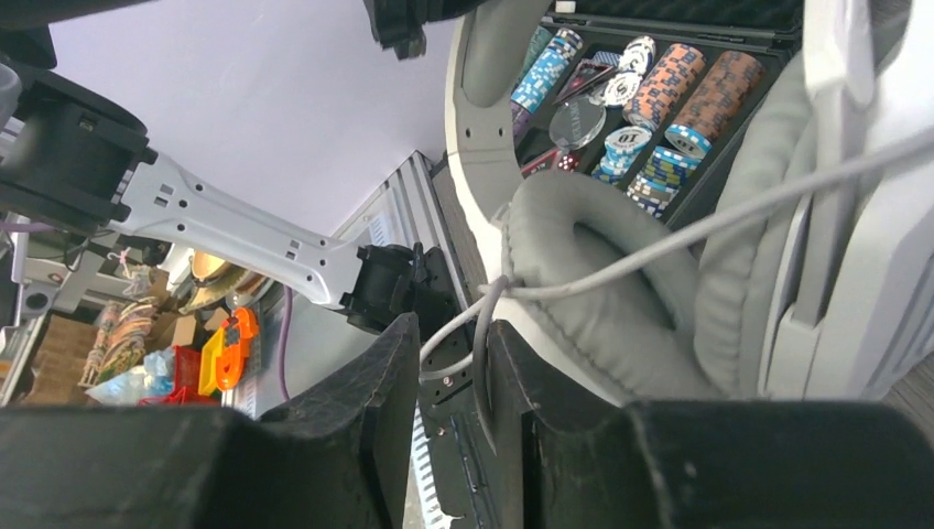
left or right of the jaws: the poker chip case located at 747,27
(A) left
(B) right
B
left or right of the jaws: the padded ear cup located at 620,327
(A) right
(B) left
A
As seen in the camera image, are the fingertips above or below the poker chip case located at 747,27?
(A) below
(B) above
A
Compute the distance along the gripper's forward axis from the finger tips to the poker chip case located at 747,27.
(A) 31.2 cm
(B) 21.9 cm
A
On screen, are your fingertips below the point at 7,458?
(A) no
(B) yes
A
